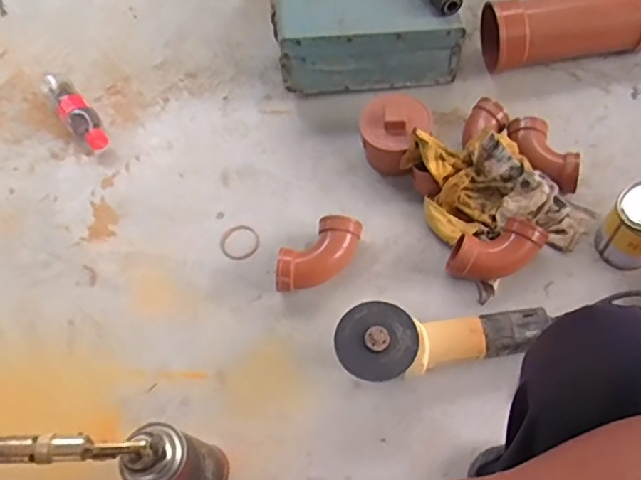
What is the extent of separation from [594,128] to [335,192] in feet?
1.415

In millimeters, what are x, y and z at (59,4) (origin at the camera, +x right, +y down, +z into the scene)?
(-507, -463, 1174)

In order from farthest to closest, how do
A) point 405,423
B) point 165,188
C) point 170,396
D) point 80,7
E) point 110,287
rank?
point 80,7 > point 165,188 > point 110,287 > point 170,396 > point 405,423

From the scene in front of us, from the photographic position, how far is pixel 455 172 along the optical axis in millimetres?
826

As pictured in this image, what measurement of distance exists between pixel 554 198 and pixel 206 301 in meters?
0.525

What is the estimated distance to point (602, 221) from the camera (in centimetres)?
77.6

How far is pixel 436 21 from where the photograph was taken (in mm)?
875

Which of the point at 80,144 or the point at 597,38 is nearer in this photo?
the point at 597,38

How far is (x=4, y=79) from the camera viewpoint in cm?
109.1

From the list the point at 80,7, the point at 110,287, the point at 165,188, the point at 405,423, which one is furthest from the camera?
the point at 80,7

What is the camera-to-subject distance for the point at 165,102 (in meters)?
1.025

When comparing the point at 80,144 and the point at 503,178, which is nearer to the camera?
the point at 503,178

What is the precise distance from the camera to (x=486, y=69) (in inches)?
38.34

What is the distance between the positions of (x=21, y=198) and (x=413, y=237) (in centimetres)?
62.8

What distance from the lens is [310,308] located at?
2.637 feet

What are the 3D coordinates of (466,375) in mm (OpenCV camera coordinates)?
(192, 178, 711)

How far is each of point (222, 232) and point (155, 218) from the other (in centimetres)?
11.0

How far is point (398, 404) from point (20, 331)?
548 millimetres

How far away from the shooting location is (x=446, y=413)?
69.7 cm

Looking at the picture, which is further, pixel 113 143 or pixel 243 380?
pixel 113 143

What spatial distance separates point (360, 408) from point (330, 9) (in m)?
0.616

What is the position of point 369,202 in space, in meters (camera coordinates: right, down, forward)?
(0.079, -0.059, 0.873)

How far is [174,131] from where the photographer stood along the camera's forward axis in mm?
990
